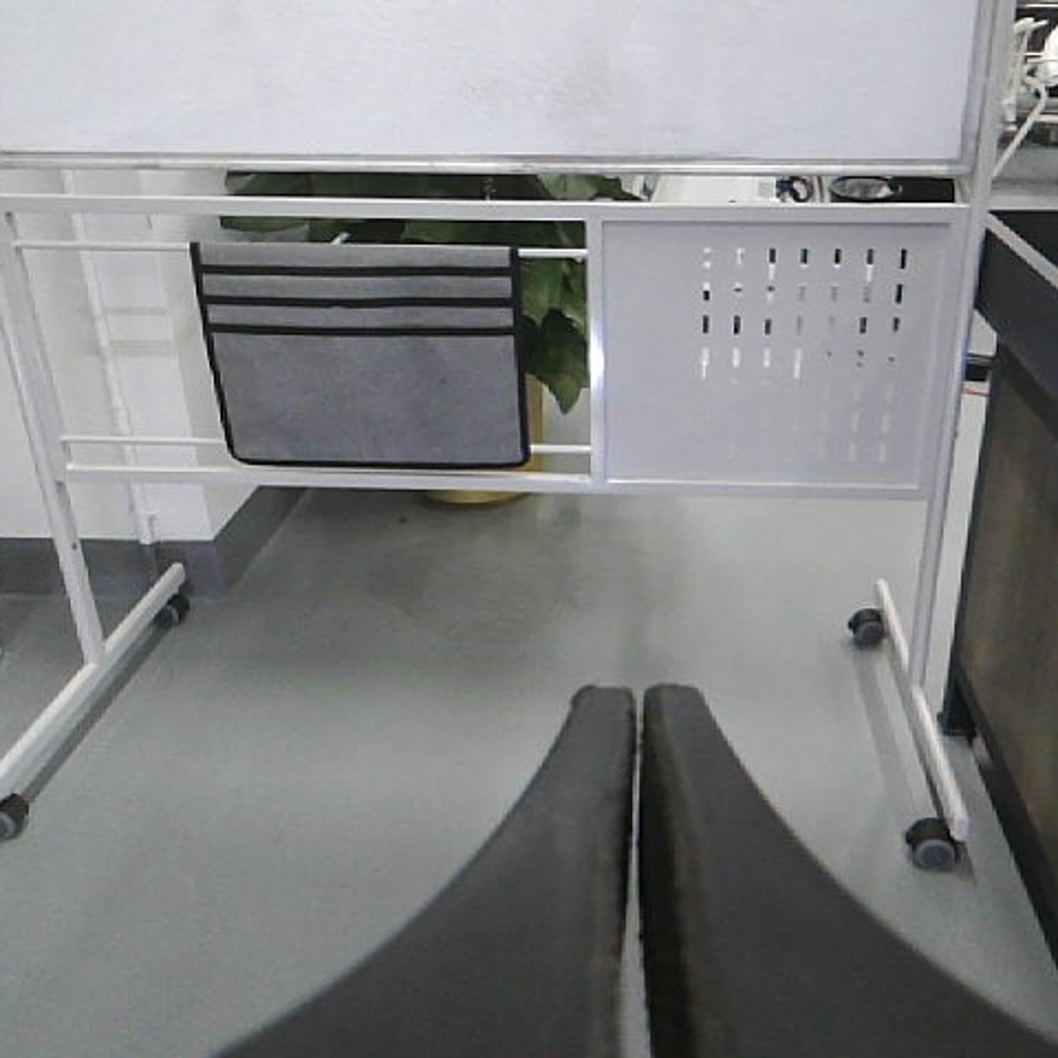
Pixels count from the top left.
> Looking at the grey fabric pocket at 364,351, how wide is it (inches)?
15.9 in
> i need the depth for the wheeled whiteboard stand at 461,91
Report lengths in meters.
1.240 m
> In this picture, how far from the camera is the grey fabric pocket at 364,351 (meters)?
1.373 m
